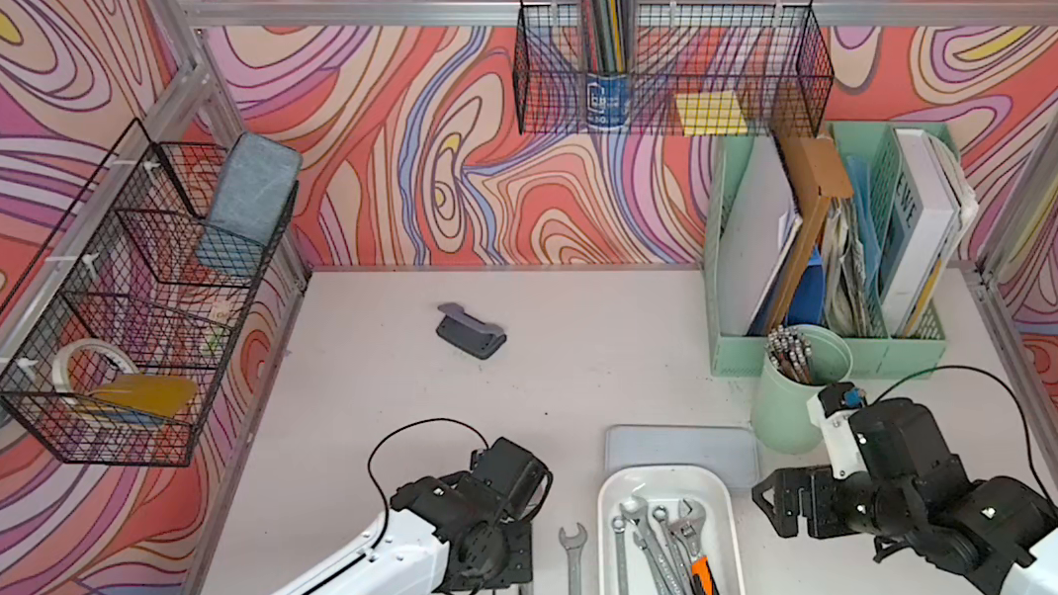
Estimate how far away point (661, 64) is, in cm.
98.9
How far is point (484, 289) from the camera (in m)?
1.251
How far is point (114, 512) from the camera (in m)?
0.823
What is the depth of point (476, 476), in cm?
67.7
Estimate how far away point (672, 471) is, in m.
0.914
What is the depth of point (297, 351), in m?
1.136
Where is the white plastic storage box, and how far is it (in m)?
(723, 494), 0.892 m
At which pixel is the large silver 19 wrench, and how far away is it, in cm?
(636, 511), 93.7 cm
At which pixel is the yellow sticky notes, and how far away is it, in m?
(719, 111), 0.927 m
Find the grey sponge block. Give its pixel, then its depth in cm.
(259, 177), 82.3 cm
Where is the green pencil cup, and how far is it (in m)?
(800, 362), 0.893 m
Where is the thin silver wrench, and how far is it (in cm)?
(618, 522), 93.0 cm
